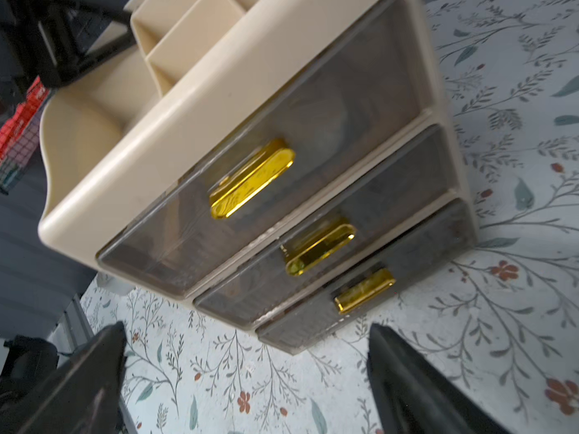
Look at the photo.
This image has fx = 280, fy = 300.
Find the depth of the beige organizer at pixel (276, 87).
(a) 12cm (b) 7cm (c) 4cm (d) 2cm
a
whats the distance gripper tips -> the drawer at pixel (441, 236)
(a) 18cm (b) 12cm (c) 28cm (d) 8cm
a
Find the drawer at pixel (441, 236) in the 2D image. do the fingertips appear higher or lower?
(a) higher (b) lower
b
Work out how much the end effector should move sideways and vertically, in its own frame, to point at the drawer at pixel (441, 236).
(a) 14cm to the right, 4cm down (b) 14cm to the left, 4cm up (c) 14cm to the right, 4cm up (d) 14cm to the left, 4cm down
a
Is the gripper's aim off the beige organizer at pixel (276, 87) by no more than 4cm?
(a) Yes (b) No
b
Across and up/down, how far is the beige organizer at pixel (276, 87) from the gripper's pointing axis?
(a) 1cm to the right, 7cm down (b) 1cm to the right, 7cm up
b
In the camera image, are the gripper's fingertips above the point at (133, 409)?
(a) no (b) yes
b
